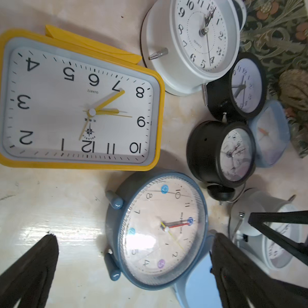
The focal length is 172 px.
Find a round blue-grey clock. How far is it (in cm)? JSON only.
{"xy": [158, 232], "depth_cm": 19.5}
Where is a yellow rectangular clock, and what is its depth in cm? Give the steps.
Location: (75, 106)
Edges: (71, 168), (82, 36)
Size in pixels = √((82 - 71)² + (168 - 36)²) = 132 px
Physical size ≈ 11.0 cm
Distance from the camera = focal length · physical size / size in pixels = 172 · 11.0 / 132 = 14.3 cm
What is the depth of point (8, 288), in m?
0.07
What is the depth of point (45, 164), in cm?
14.0
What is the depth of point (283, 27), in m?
0.23
